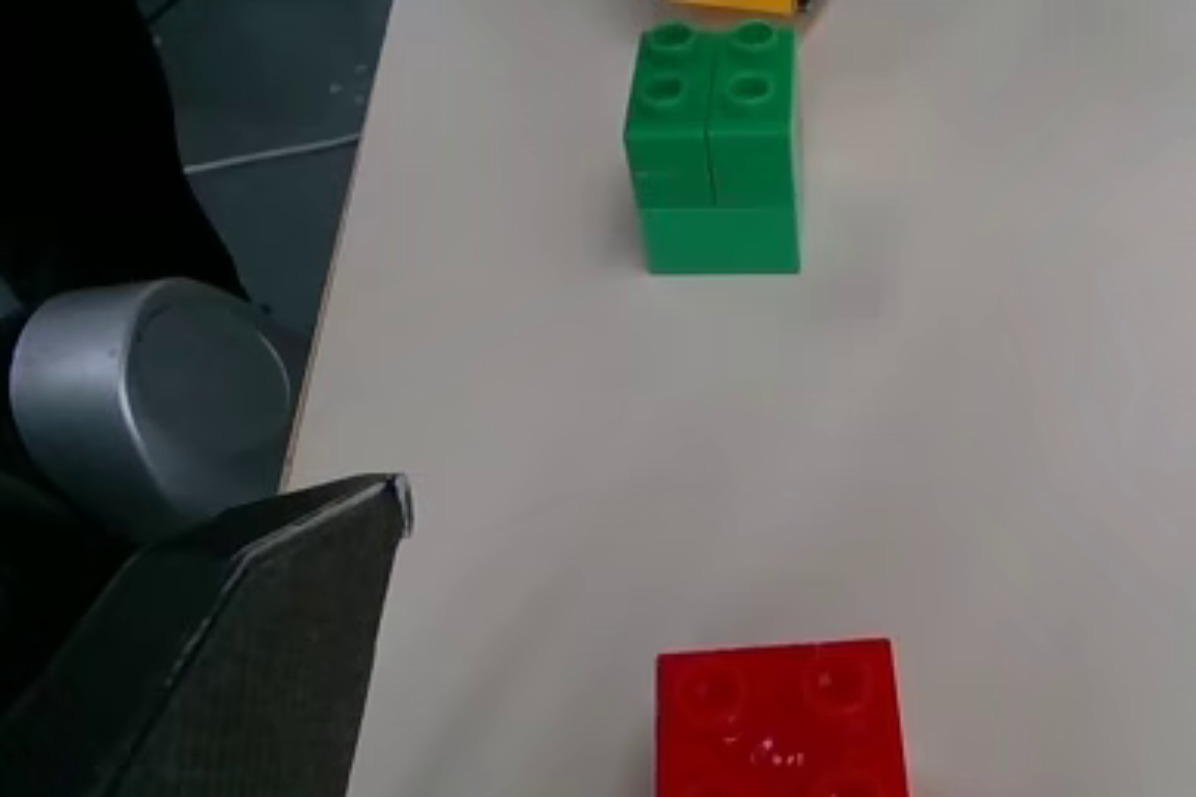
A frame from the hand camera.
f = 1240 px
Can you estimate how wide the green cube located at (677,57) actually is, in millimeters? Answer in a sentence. The green cube located at (677,57) has a width of 15mm.
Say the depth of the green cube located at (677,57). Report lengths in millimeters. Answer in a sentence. The distance from the camera to the green cube located at (677,57) is 224mm.
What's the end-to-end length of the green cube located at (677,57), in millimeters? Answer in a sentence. Lengthwise, the green cube located at (677,57) comes in at around 35mm.
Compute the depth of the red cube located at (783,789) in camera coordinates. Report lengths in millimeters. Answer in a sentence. The estimated depth of the red cube located at (783,789) from the camera is 146mm.
